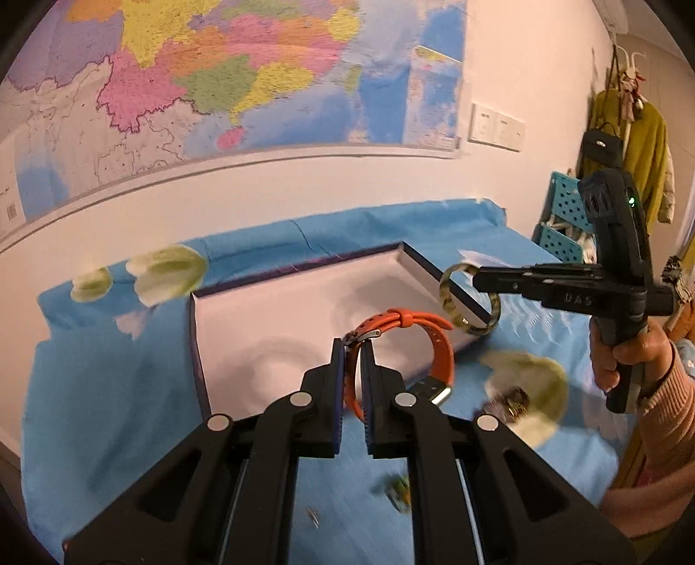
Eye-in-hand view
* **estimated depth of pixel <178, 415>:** 17.8 cm.
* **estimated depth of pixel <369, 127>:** 36.4 cm.
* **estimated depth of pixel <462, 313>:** 30.5 cm.
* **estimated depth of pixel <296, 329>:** 27.6 cm.
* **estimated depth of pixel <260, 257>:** 37.0 cm.
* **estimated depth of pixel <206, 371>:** 21.9 cm.
